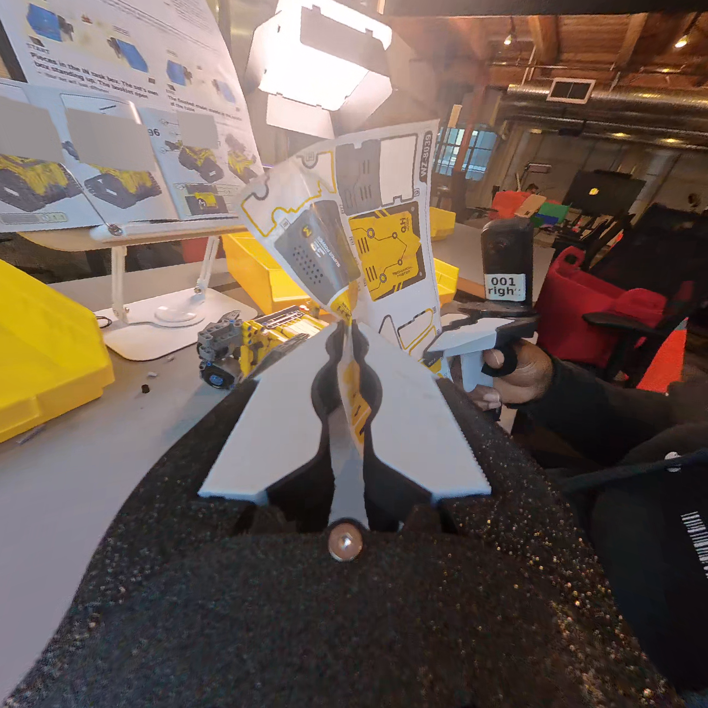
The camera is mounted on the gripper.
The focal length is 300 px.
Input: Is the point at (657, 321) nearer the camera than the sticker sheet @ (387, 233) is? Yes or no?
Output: no
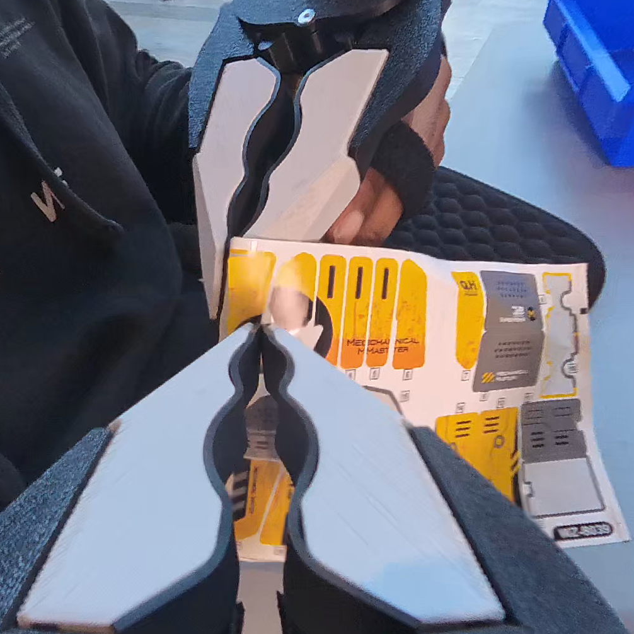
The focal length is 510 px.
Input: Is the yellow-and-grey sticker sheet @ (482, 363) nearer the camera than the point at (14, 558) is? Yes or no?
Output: no
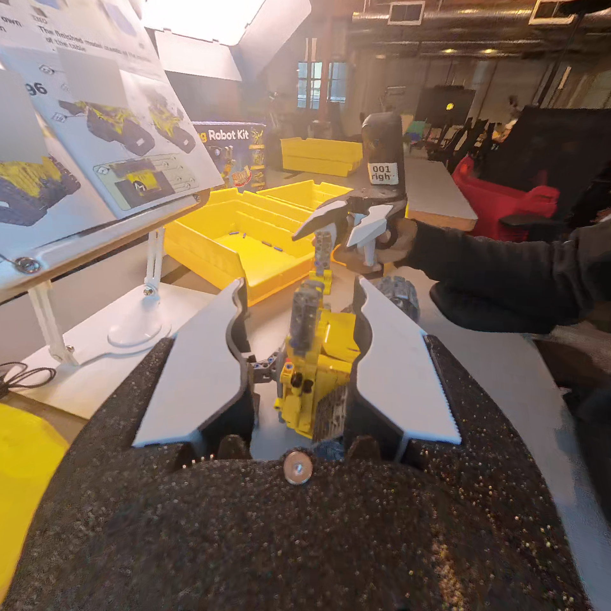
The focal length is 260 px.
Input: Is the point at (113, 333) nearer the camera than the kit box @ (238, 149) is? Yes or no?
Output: yes
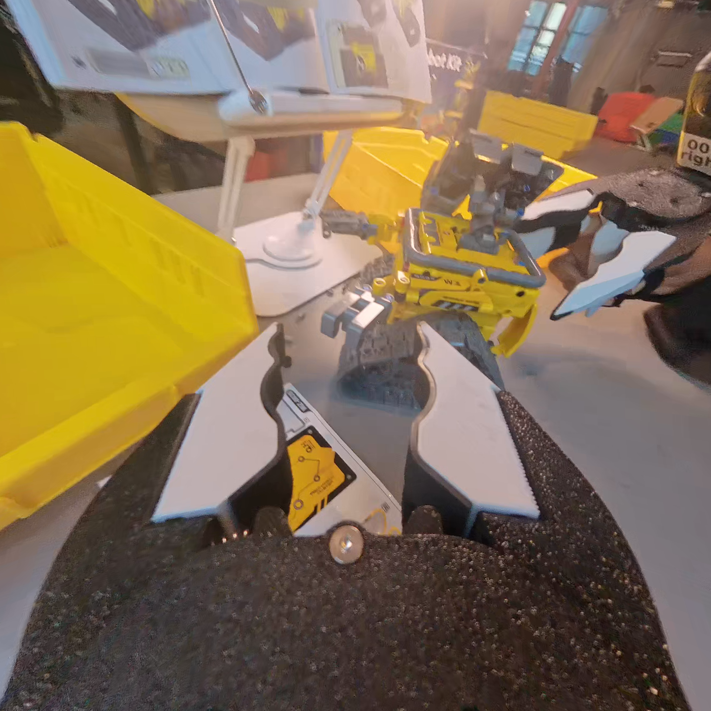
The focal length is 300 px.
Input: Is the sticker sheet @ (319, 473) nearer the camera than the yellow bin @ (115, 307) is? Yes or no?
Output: yes
